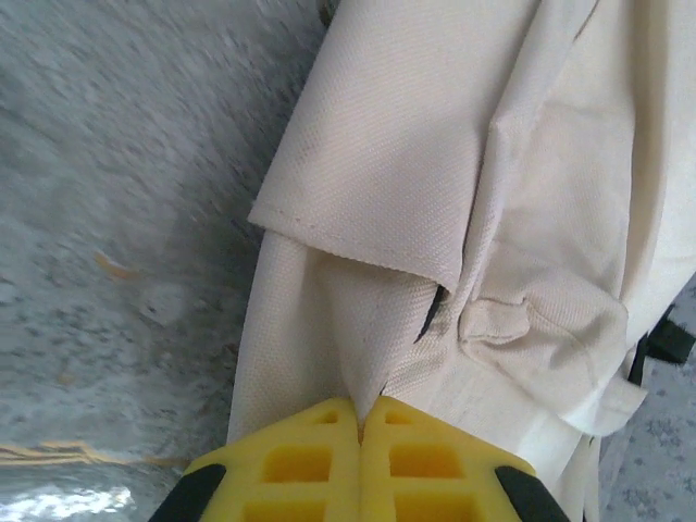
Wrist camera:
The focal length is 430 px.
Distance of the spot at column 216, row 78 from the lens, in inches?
3.7 in
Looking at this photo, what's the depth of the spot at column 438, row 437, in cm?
7.1 cm
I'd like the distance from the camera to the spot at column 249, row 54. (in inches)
3.9 in
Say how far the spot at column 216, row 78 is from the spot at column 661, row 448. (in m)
0.833 m
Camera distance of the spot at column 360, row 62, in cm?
9.2 cm
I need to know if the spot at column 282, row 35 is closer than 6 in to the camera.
Yes
